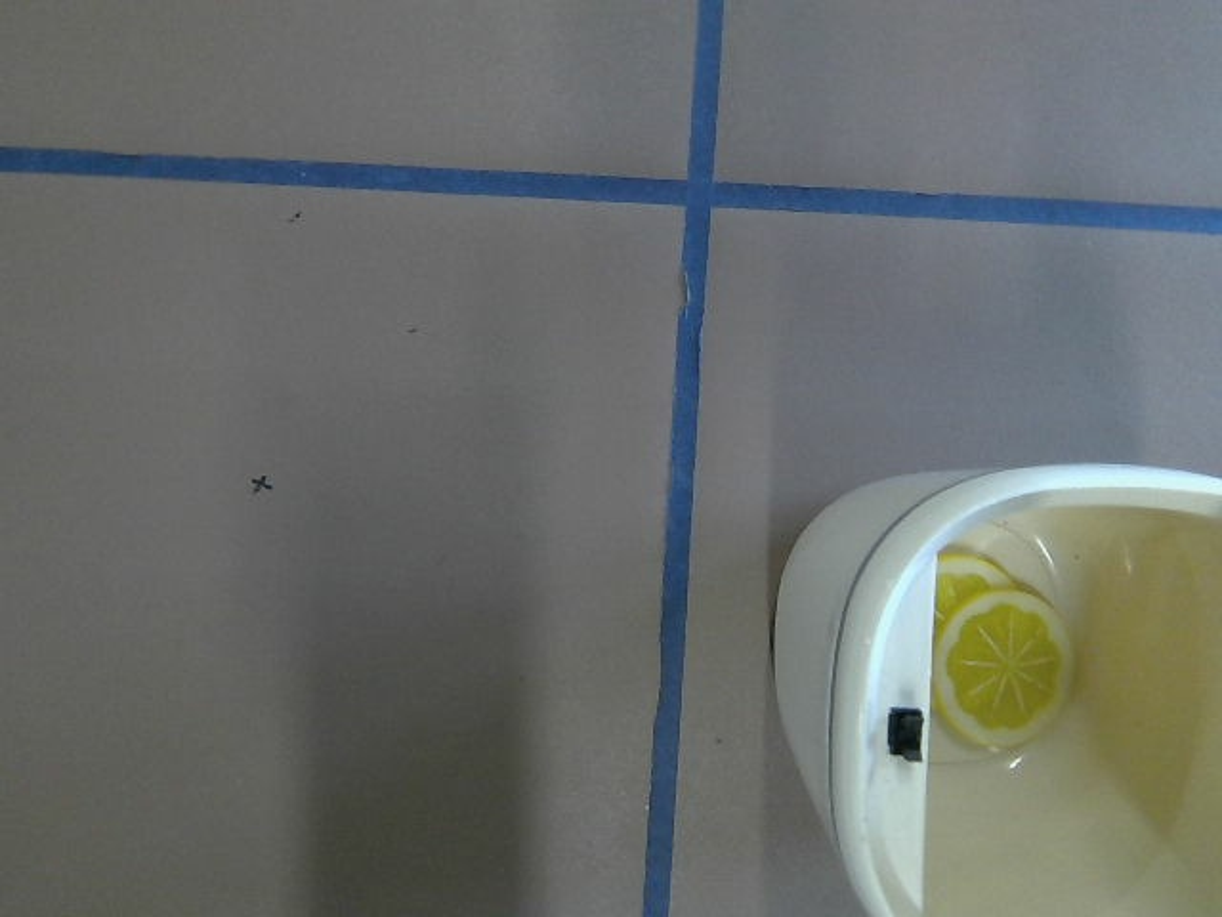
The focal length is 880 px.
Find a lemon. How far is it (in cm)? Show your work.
Position in the image: (1003, 660)
Opposite edges: (1003, 589), (1003, 746)
Apparent span = 746 - 589 = 157 px
Actual span ≈ 6.2 cm
Distance = focal length * actual span / apparent span = 880 * 6.2 / 157 = 34.8 cm
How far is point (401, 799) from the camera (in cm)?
35.0
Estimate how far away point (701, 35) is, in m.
0.351
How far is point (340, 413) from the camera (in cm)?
35.1
